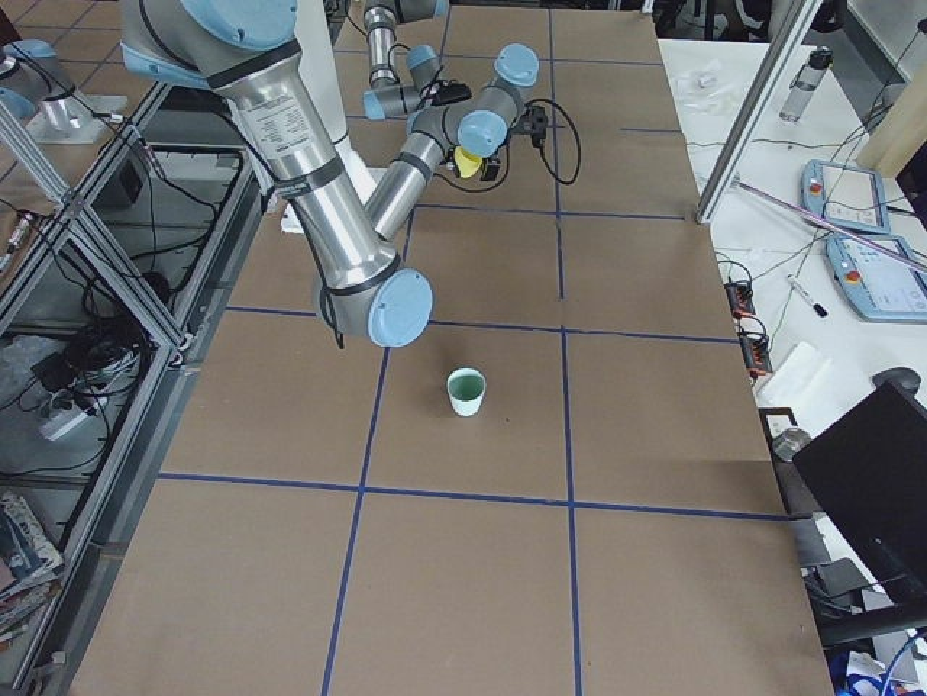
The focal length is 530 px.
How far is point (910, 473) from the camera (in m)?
0.761
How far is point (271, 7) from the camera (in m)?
0.567
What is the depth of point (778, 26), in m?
1.059
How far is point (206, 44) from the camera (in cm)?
56.9
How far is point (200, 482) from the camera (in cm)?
103.0
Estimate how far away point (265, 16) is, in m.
0.562
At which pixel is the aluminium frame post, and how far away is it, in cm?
(795, 25), 101.6 cm
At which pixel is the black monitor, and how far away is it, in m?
(863, 476), 0.841 m
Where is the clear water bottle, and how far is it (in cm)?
(808, 77), 181.0 cm
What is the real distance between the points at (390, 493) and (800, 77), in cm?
192.5
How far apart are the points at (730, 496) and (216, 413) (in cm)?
103.7
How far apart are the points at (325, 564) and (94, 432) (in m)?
1.393
